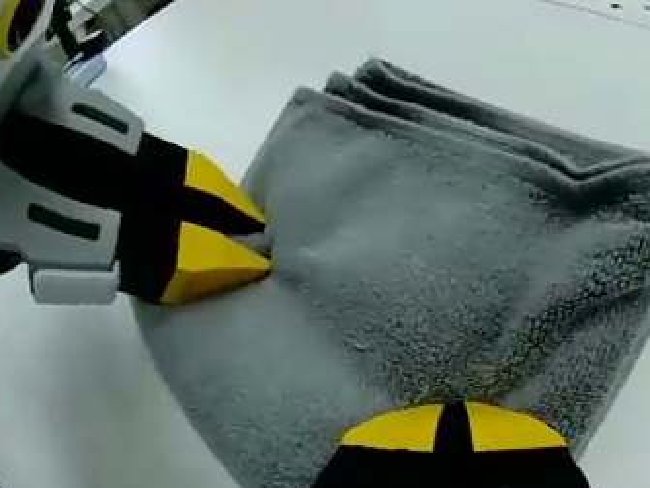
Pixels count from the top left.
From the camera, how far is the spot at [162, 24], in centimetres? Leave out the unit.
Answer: 54.8
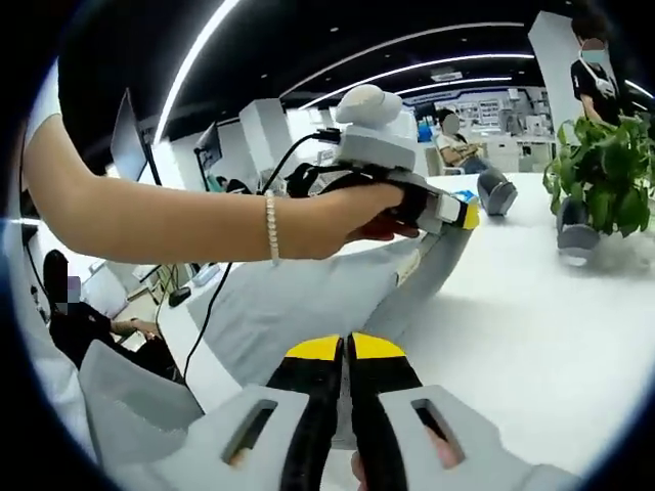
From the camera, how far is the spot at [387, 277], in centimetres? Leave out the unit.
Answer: 41.4
